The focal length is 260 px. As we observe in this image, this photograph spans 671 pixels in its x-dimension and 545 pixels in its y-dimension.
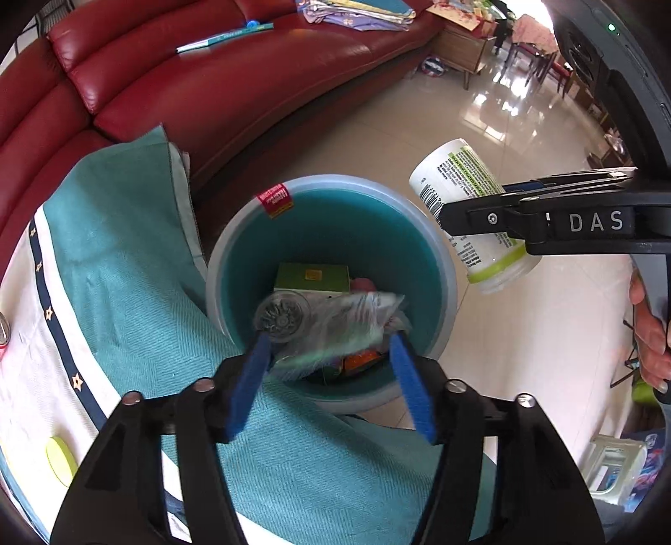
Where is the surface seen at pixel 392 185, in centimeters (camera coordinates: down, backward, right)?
(-29.0, -80.8, 21.5)

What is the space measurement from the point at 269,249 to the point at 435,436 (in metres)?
0.277

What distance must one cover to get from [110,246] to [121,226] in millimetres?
27

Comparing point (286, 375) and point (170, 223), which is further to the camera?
point (170, 223)

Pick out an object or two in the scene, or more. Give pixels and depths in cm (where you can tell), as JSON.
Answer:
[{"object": "teal trash bin", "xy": [235, 256], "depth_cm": 24.9}, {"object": "green box", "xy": [313, 277], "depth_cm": 33.4}, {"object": "clear plastic wrapper", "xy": [336, 323]}, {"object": "yellow-green lid", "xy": [61, 461]}]

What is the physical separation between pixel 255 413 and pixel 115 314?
0.430 feet

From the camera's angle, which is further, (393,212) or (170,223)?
(170,223)

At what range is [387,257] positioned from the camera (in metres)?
0.334

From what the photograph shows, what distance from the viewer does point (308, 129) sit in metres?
0.628

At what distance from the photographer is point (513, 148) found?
0.982 metres

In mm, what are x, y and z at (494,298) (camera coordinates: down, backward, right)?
(79, -664, 506)

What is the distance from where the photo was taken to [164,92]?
0.389 m

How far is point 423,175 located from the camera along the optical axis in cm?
13.3

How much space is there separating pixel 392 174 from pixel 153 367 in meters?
0.869

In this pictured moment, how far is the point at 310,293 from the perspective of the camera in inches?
12.31

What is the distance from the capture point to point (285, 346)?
247 mm

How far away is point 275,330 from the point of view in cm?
25.2

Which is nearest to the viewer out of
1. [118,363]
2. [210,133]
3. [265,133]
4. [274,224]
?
[118,363]
